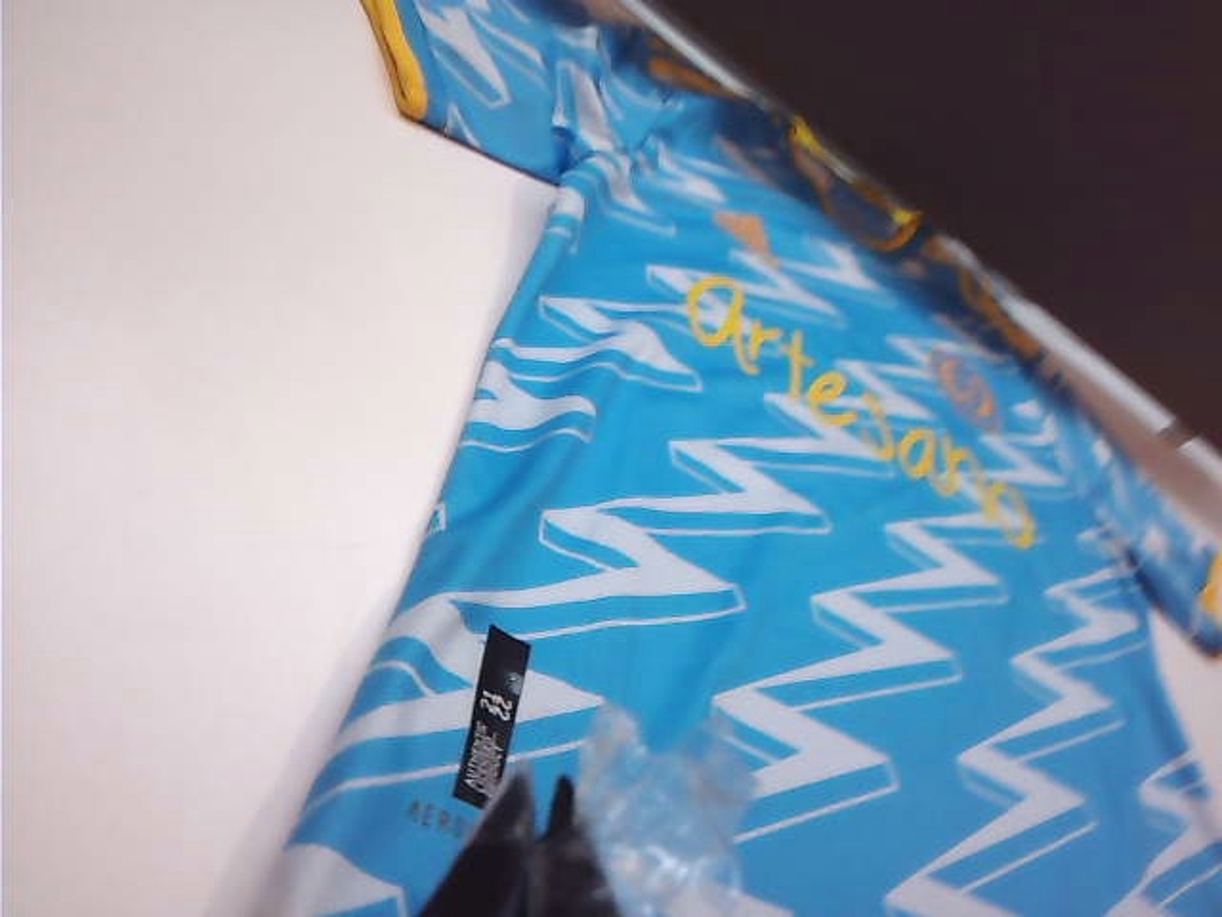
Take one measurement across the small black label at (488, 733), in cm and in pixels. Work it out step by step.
Real span ≈ 5.1 cm
Edges: (473, 805), (510, 635)
Span in the image = √((510 − 473)² + (805 − 635)²) = 174 px
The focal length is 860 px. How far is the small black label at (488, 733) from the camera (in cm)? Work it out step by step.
Distance = focal length × real span ÷ span in the image = 860 × 5.1 ÷ 174 = 25.2 cm
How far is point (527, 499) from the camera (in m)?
0.305
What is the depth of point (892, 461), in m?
0.485
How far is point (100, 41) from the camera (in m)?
0.315
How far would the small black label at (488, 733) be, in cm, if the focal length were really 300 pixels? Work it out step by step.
Distance = focal length × real span ÷ span in the image = 300 × 5.1 ÷ 174 = 8.8 cm
